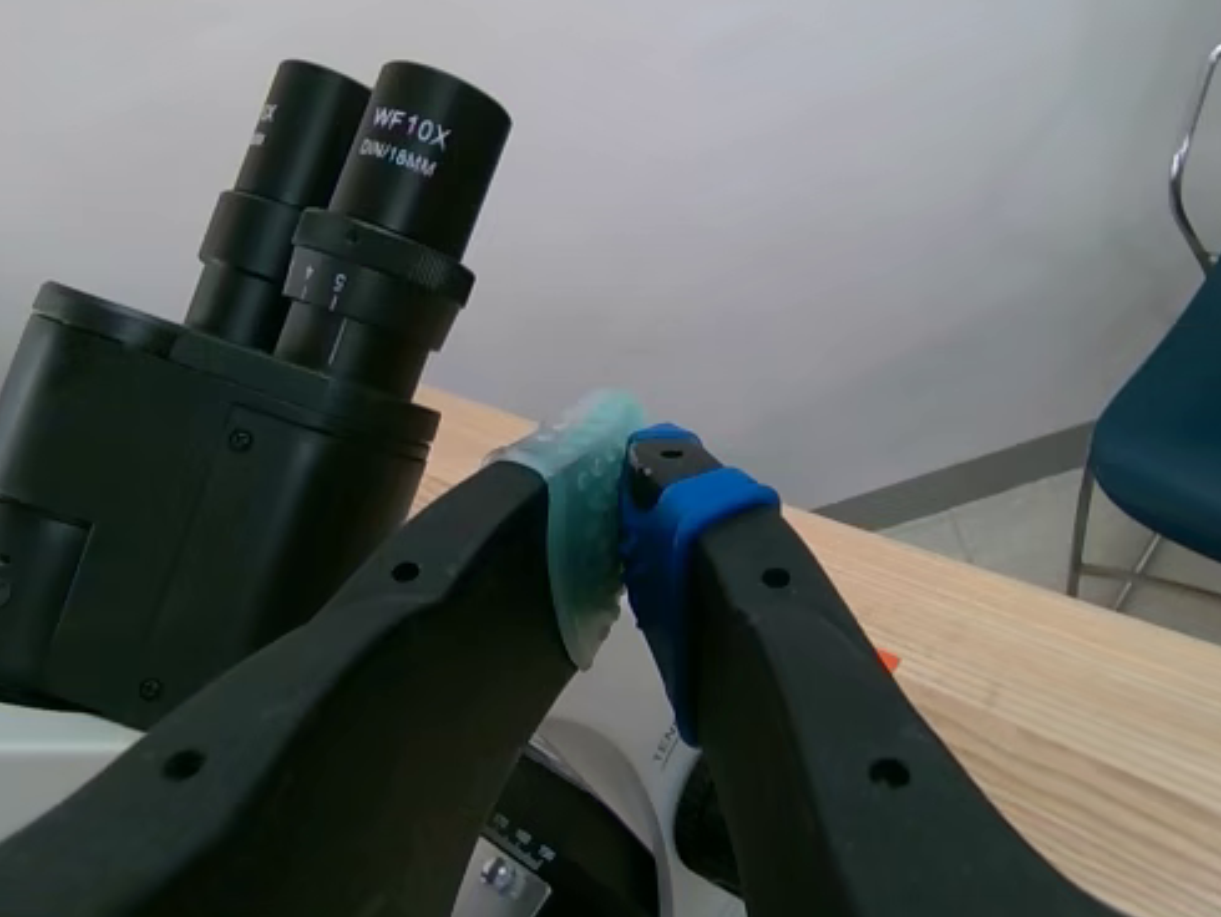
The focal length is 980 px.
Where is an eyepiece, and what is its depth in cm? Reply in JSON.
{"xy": [380, 282], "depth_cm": 18.4}
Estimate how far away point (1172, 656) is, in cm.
43.9
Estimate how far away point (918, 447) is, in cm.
139.7
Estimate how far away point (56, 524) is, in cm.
17.2
